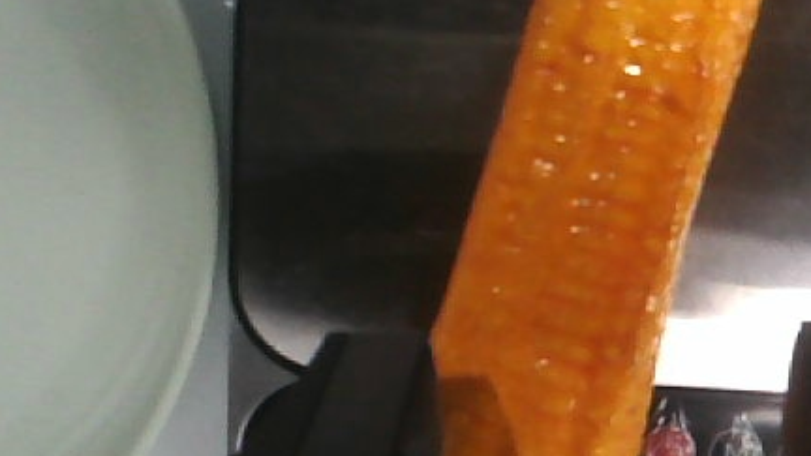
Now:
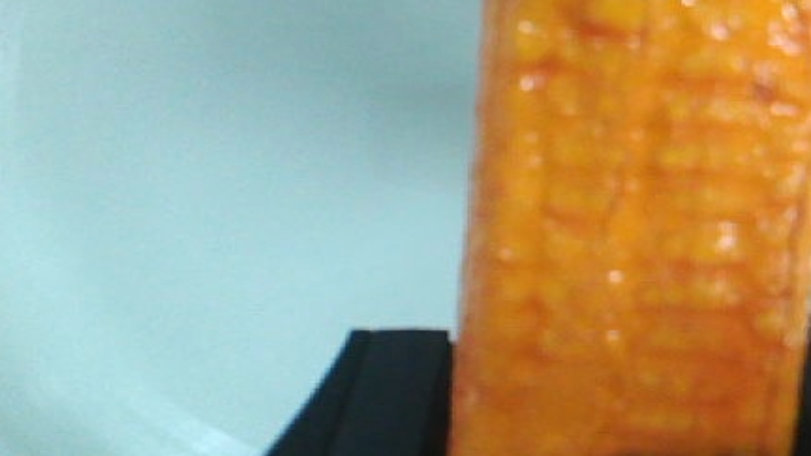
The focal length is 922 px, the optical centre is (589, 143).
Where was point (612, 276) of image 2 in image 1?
moved
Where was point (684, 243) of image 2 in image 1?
moved
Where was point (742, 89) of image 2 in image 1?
moved
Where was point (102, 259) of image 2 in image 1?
out of view
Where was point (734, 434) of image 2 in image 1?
moved
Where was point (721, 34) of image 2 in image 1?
moved
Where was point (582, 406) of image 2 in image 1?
moved
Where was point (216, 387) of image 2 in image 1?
out of view
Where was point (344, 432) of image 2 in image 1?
on the gripper
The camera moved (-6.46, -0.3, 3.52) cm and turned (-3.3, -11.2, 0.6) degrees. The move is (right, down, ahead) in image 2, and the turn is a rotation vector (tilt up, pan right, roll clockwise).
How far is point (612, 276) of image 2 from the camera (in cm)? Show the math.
Match in image 1: it moved, so can't triangulate
Depth: about 8.1 cm
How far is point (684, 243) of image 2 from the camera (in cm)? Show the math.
Match in image 1: it moved, so can't triangulate
Depth: about 8.1 cm
